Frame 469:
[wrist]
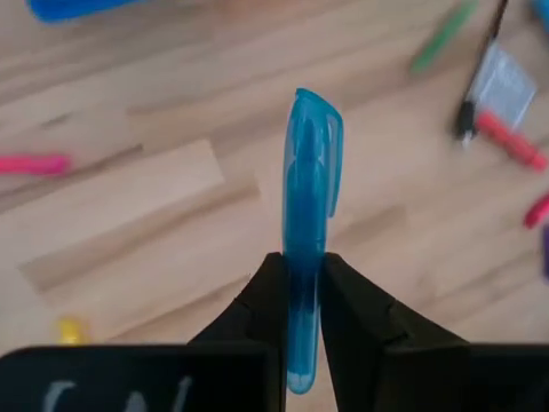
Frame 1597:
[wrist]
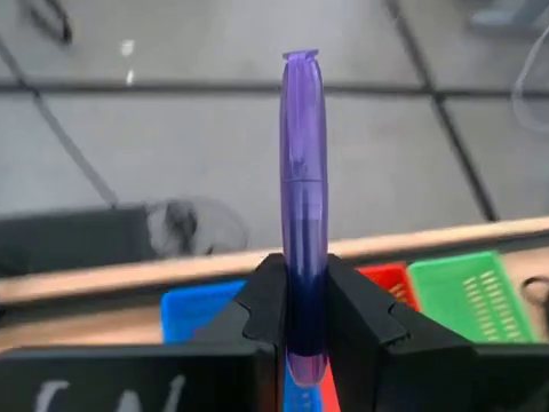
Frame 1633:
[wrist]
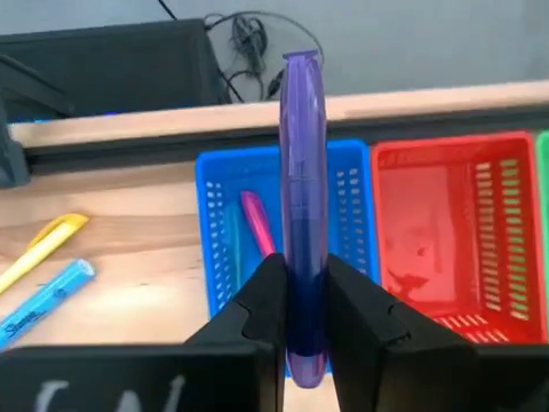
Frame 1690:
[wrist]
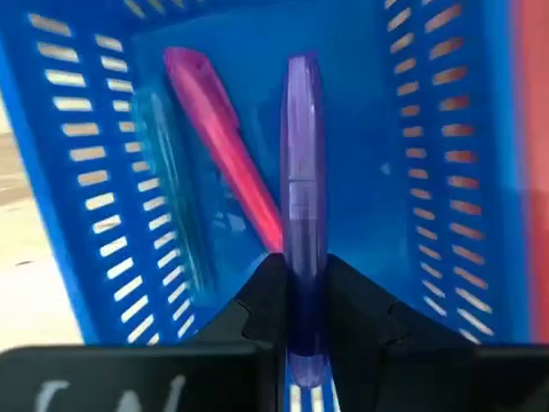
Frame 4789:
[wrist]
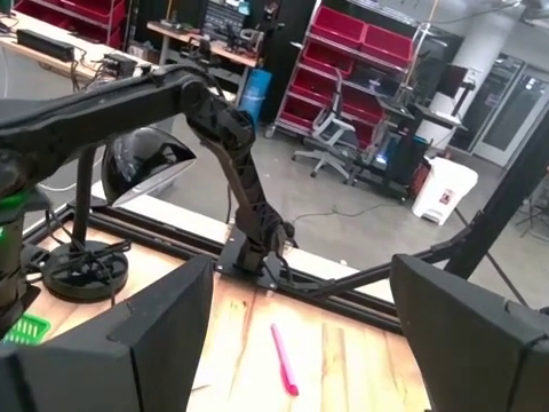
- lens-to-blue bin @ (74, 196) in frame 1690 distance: 99mm.
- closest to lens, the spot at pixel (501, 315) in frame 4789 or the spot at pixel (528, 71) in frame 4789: The spot at pixel (501, 315) in frame 4789.
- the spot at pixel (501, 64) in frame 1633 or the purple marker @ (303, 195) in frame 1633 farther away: The spot at pixel (501, 64) in frame 1633.
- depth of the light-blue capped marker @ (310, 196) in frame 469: 101mm.
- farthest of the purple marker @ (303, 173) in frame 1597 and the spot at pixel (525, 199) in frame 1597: The spot at pixel (525, 199) in frame 1597.
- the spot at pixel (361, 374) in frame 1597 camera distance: 68mm.
